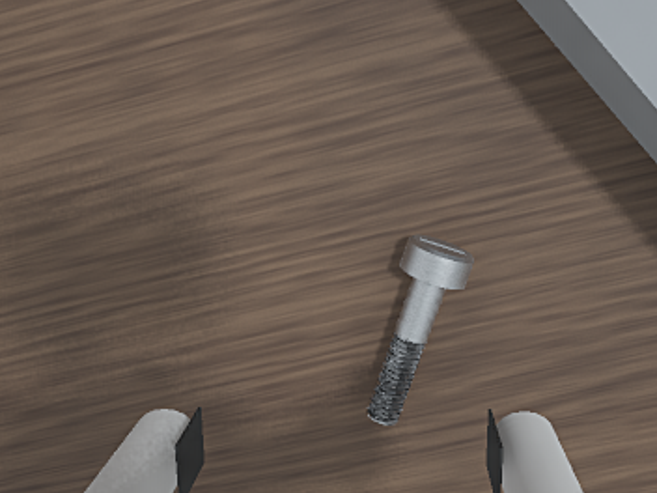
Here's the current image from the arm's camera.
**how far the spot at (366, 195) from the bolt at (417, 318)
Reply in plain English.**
Looks like 4.5 cm.

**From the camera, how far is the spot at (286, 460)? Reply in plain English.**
I'd estimate 28.1 cm.

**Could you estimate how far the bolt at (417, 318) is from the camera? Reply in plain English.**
Its depth is about 24.6 cm.

